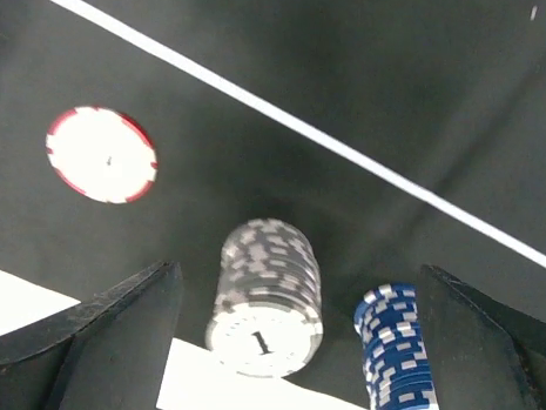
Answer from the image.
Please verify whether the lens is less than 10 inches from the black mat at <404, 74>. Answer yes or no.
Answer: Yes.
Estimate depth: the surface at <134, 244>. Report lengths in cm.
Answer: 21 centimeters.
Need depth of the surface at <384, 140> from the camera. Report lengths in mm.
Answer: 181 millimeters.
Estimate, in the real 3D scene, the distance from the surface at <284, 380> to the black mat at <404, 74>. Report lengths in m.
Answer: 0.17 meters.
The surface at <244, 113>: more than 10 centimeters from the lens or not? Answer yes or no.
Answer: Yes.
